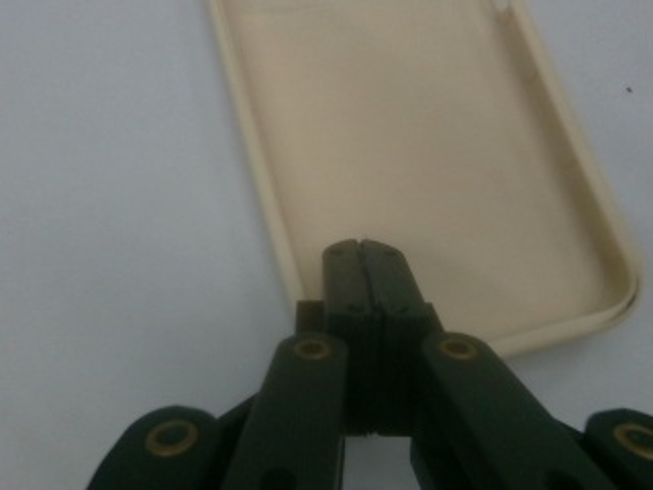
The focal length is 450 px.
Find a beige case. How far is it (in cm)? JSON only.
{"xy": [419, 150], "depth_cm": 12.5}
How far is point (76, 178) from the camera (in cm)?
12.6
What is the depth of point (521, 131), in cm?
12.5
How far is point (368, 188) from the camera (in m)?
0.123
